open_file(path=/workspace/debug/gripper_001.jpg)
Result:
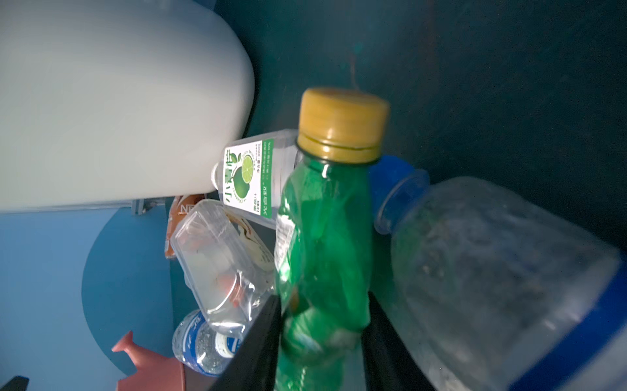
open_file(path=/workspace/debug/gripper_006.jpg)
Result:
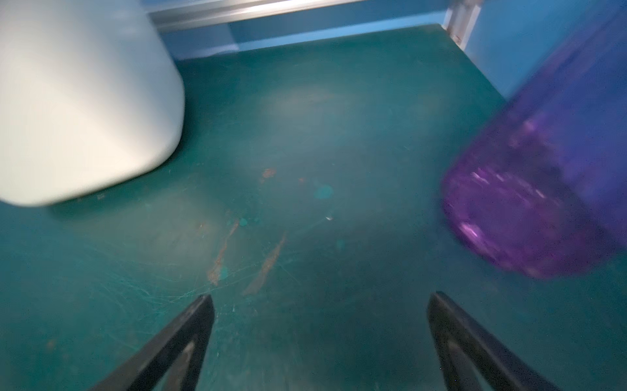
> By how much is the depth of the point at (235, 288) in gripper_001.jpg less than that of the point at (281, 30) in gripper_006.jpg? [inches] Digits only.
8.7
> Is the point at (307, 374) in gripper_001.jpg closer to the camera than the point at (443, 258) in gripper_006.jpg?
Yes
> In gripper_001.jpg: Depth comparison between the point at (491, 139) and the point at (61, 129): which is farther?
point at (61, 129)
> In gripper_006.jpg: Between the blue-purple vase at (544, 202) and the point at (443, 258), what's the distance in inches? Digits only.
3.2
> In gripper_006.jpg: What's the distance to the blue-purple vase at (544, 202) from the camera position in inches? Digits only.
4.6
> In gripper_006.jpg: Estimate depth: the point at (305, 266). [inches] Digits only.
7.5
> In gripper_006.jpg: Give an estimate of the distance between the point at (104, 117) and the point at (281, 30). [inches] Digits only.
12.3
